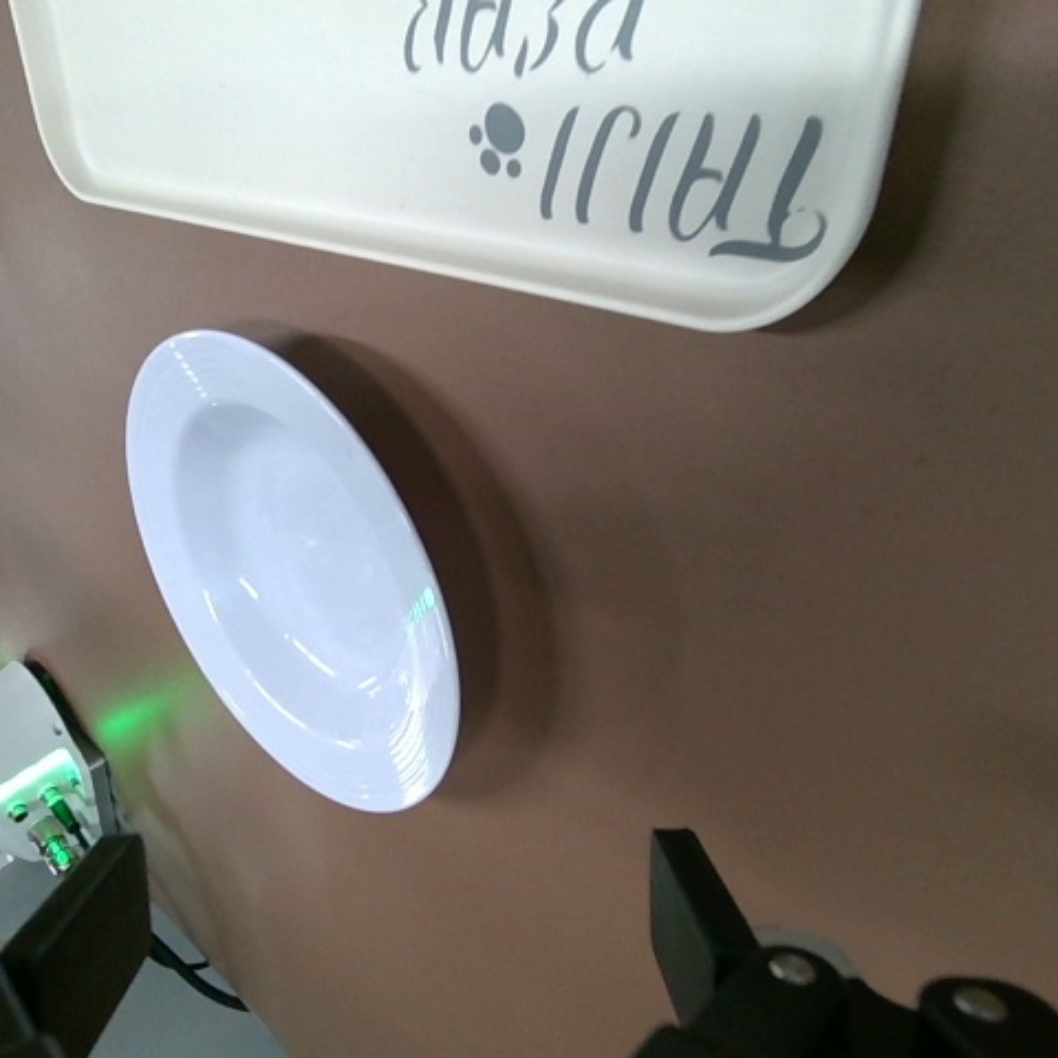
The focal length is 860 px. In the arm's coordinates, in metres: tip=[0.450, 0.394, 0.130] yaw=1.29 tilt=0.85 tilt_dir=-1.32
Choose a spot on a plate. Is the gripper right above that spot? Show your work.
Plate: pixel (287, 563)
Going straight down, the gripper lands at: (729, 580)
Gap right in the image ≈ -0.206 m
Gap up in the image ≈ -0.074 m
Image right, in the arm's axes = (cos(yaw), sin(yaw)) = (cos(1.29), sin(1.29)) = (0.277, 0.961)
Image up, in the arm's axes = (-sin(yaw), cos(yaw)) = (-0.961, 0.277)
Move = gap right × image right + gap up × image up = -0.206 × (0.277, 0.961) + (-0.074) × (-0.961, 0.277) = (0.014, -0.218) m
Goal = tip + move = (0.450, 0.394) + (0.014, -0.218) = (0.464, 0.176) m
Length of the move = √(0.014² + (-0.218)²) = 0.218 m
Lined up (within 0.02 m)? 0.218 ≥ 0.02, so no
